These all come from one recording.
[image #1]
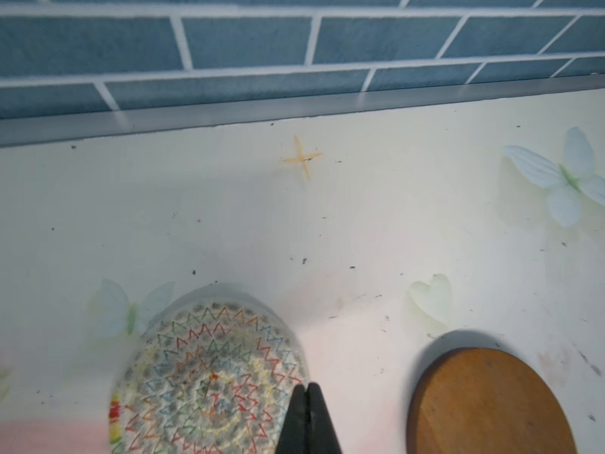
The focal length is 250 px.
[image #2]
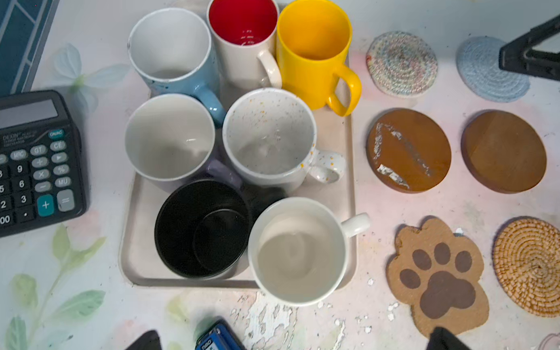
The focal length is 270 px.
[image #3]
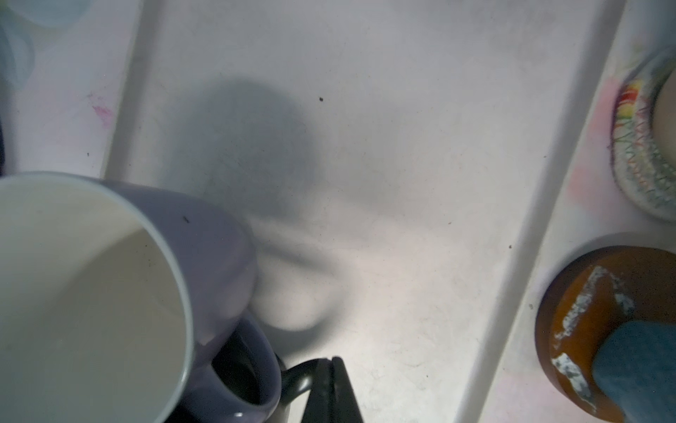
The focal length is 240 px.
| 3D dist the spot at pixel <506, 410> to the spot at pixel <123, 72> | 33 cm. |
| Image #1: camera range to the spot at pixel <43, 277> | 14 cm. |
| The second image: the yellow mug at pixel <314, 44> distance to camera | 35 cm. |
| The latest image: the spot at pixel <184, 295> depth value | 7 cm. |
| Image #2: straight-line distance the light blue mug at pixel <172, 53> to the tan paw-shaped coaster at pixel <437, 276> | 40 cm. |
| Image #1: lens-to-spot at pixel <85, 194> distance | 16 cm. |
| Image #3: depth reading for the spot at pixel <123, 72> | 15 cm. |
